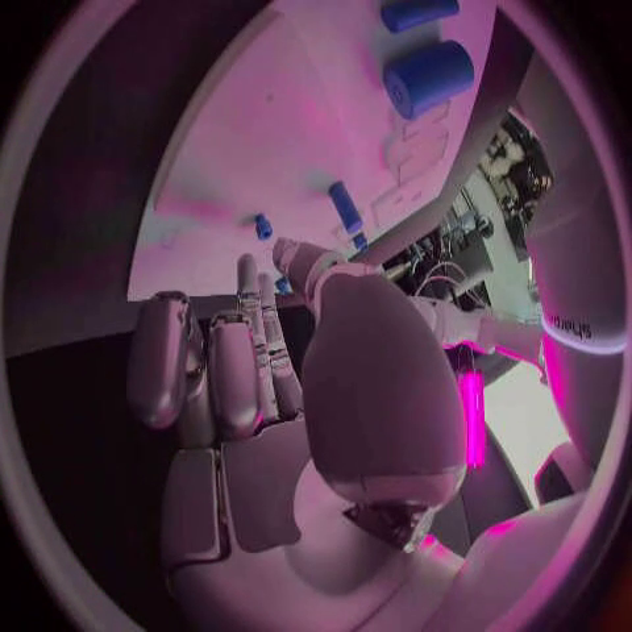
Find the depth of pixel (273, 124). Answer: ~7.7 cm.
Next: depth of pixel (447, 325) minus depth of pixel (191, 252). Answer: ~24.0 cm.
Judge whether pixel (333, 225) lies more than 40 cm away from the camera. Answer: Nope.
Please determine how far apart pixel (273, 124) and pixel (333, 225) are. Answer: ~16.0 cm.
what depth is pixel (327, 220) at Answer: ~20.8 cm.
